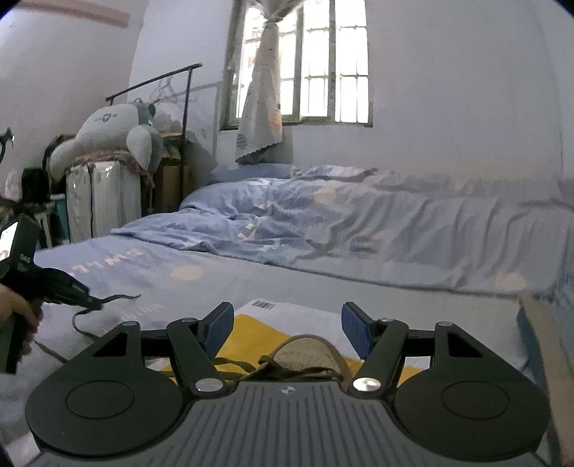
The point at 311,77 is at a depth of 142.4cm.
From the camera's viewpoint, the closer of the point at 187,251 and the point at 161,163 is the point at 187,251.
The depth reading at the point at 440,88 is 106.2cm.
